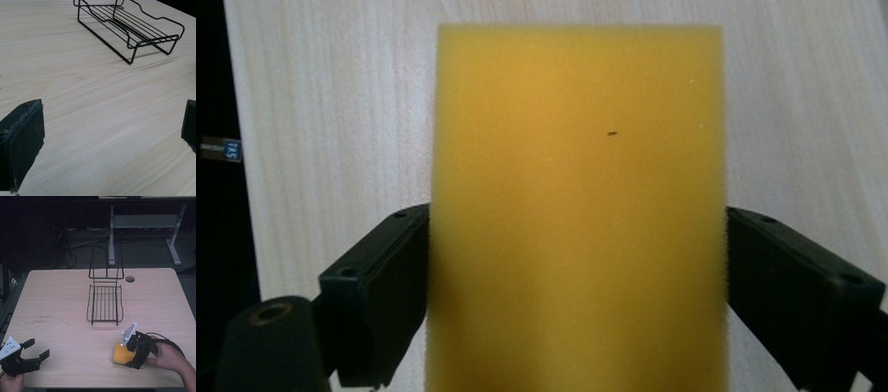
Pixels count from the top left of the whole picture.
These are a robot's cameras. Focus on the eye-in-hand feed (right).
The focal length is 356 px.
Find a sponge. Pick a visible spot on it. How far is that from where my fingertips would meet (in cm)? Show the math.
Where the fingertips would meet: at (569, 216), depth ≈ 11.2 cm
Sponge: at (576, 212), depth ≈ 7.1 cm
Forward = object depth - fingertip depth = 7.1 - 11.2 = -4.1 cm
Right of the fingertips ≈ -0.2 cm
Down from the fingertips ≈ -0.3 cm
Straight-line distance = √(forward² + right² + down²) = √((-4.1)² + (-0.2)² + (-0.3)²) = 4.1 cm
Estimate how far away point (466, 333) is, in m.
0.07
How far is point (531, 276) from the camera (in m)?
0.07
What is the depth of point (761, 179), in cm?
11.5
